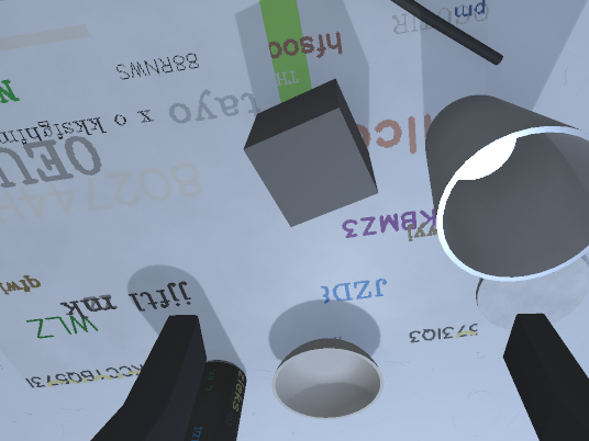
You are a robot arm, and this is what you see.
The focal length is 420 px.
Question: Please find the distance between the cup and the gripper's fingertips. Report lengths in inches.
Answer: 8 inches

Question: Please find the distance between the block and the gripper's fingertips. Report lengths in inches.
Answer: 5 inches

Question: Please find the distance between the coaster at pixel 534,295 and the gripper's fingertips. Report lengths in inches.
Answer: 11 inches

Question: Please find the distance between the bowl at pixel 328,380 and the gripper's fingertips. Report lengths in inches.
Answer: 12 inches

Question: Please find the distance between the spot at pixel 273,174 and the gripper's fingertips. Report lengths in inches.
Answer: 5 inches

